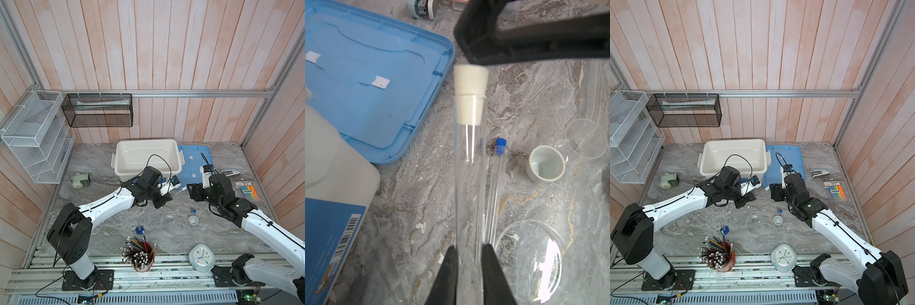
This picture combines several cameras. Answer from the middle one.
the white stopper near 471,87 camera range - 74 mm
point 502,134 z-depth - 265 mm
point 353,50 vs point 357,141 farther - point 353,50
